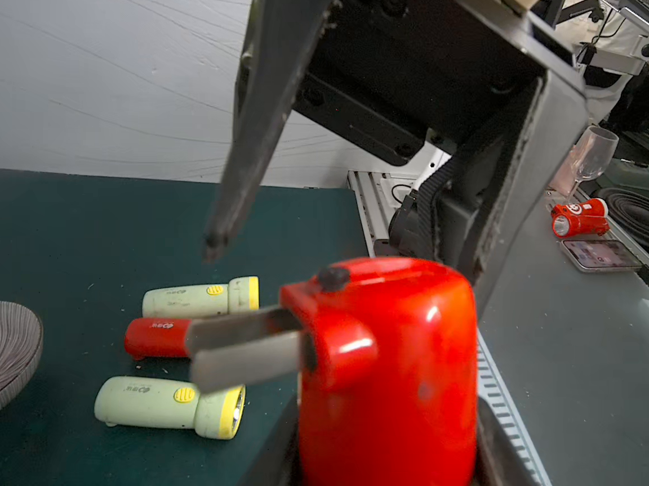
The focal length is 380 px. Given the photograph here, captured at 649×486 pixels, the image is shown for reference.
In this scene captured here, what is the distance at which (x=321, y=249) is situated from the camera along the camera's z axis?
0.60 m

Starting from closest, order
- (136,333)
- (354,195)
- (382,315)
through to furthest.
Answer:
(382,315), (136,333), (354,195)

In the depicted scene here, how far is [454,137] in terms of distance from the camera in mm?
144

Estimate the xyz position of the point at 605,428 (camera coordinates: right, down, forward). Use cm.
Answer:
(32.9, 20.3, 41.8)

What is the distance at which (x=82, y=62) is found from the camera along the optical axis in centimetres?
62.1

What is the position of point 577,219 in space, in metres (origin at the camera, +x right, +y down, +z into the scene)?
(0.488, -0.041, 0.663)

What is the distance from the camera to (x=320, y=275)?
7.6 cm

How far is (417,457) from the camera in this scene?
0.224 ft

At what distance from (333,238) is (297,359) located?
1.813ft

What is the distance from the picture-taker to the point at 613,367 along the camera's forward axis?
1.564 ft

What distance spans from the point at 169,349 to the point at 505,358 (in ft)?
1.29

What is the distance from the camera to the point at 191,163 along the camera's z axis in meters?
0.74

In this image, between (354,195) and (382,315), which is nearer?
(382,315)

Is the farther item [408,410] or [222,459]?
[222,459]

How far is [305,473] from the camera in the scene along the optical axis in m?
0.08

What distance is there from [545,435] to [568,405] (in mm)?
57

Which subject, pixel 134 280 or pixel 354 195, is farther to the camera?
pixel 354 195

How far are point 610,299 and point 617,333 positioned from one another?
7.4cm

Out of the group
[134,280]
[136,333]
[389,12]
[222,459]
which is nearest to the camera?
[389,12]

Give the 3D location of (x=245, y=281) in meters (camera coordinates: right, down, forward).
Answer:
(-0.088, 0.040, 0.475)

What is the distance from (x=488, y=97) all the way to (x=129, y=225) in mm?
575

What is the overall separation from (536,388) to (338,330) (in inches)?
19.14

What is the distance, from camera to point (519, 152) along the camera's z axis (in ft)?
0.34
